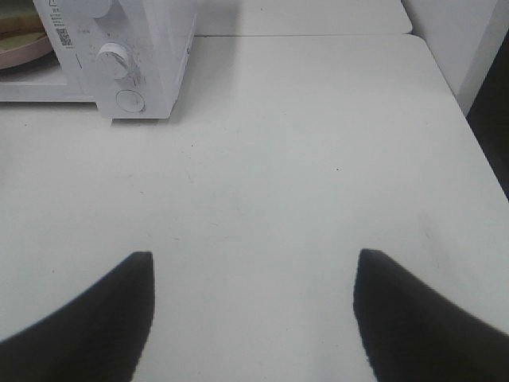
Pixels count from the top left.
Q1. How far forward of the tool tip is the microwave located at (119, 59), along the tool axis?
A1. approximately 36.8 cm

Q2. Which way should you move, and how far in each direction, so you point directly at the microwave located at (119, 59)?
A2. left by 14.4 cm, up by 3.5 cm

